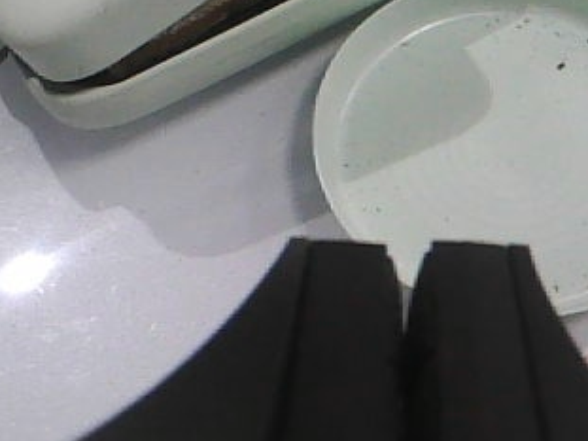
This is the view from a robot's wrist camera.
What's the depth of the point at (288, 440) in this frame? 8.2 centimeters.
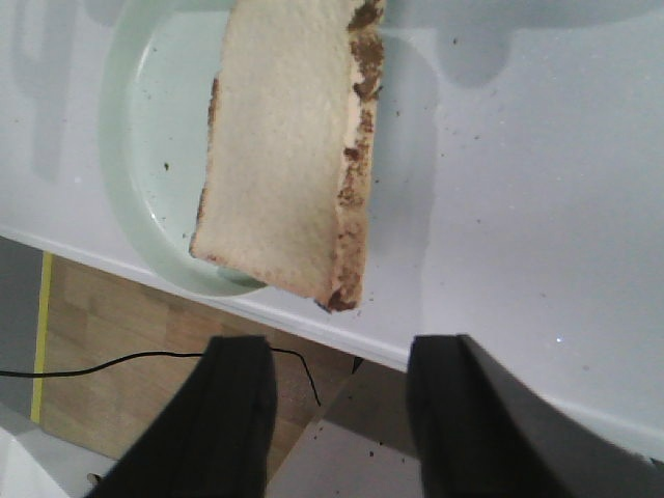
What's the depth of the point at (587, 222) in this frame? 19.3 centimeters.
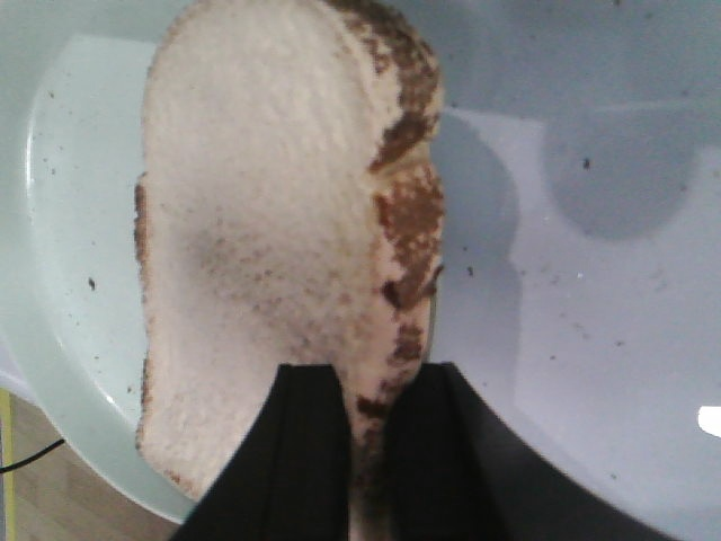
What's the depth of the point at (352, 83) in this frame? 9.6 centimeters.
